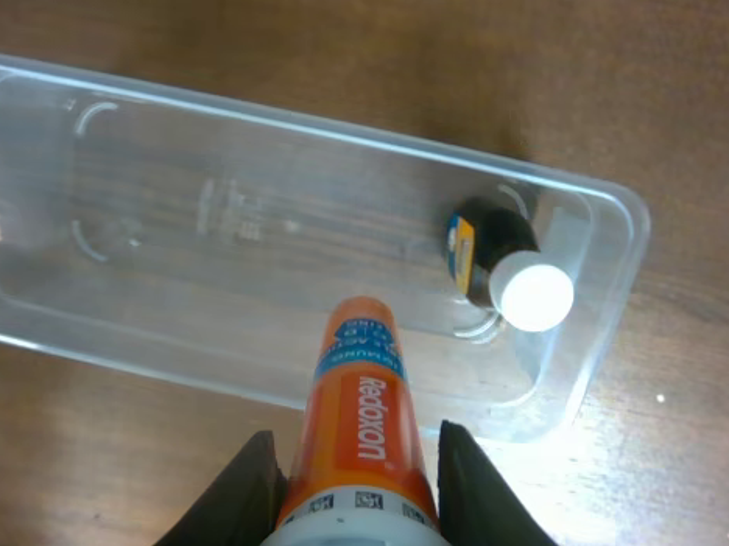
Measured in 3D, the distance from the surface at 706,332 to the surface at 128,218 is 38.1 centimeters.
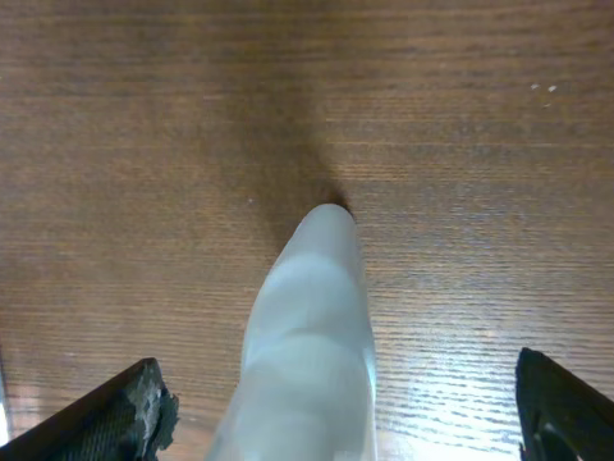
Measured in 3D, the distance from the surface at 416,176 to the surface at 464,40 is 5.6 centimeters.
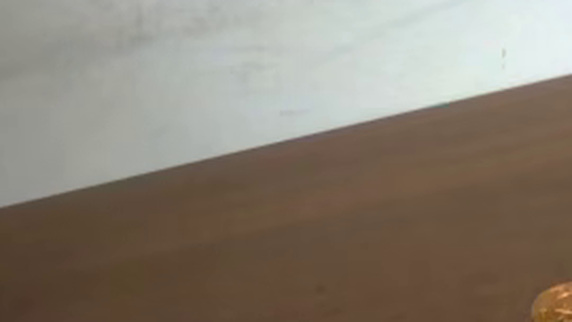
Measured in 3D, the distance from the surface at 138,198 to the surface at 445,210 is 28.4 centimeters.
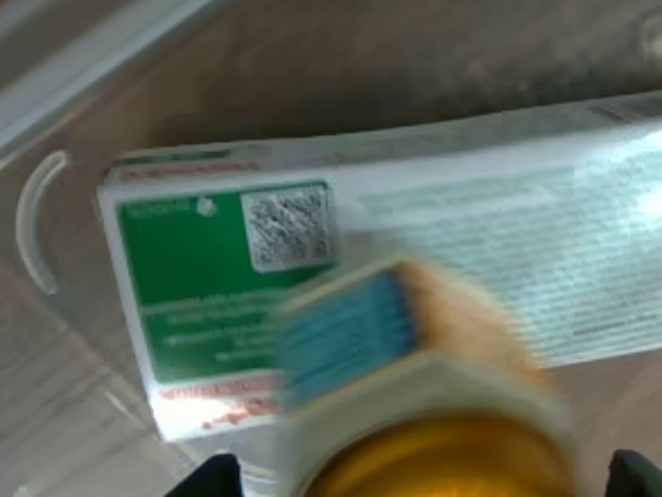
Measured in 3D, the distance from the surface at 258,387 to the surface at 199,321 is 1.7 centimeters.
